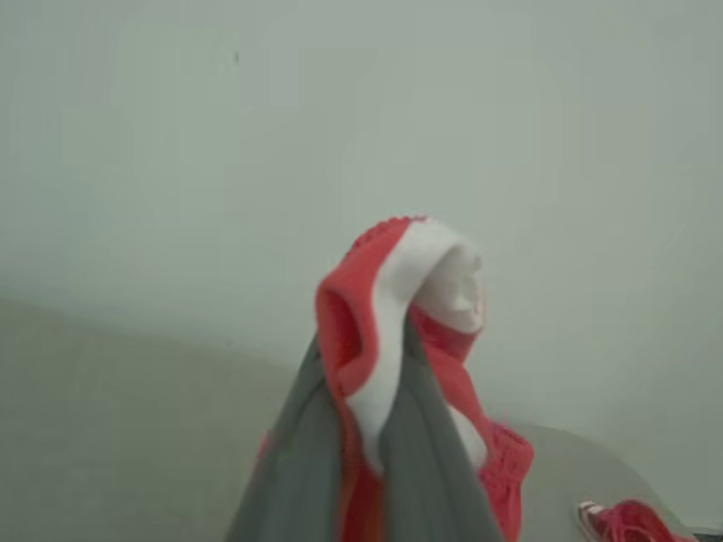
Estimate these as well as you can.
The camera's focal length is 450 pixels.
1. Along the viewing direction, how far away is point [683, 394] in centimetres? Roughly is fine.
Roughly 85cm
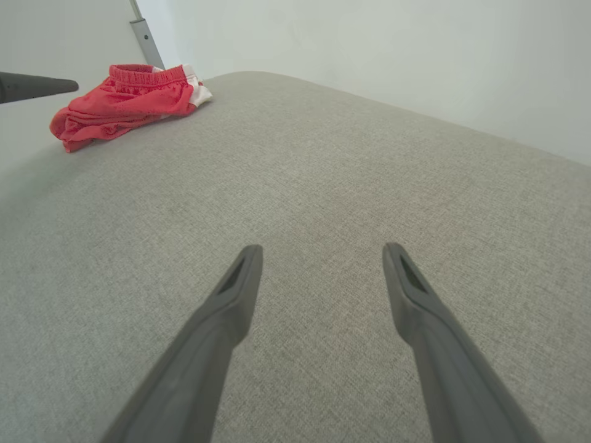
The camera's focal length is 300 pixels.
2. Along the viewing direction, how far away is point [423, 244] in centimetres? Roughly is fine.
Roughly 19cm
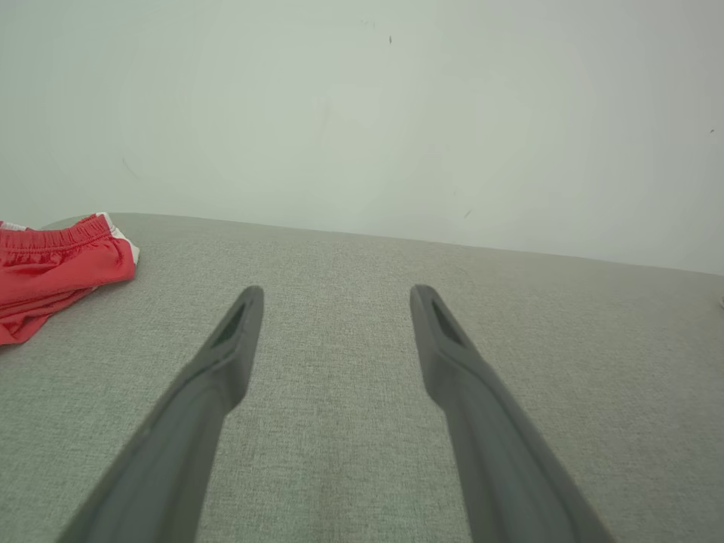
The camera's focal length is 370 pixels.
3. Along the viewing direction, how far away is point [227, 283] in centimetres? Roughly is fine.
Roughly 32cm
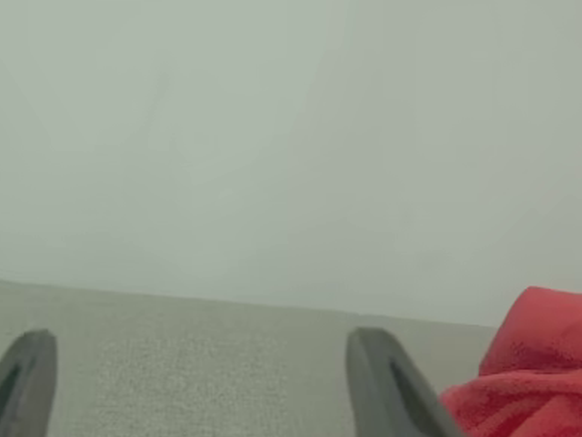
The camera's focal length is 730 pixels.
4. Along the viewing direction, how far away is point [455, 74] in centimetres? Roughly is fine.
Roughly 67cm
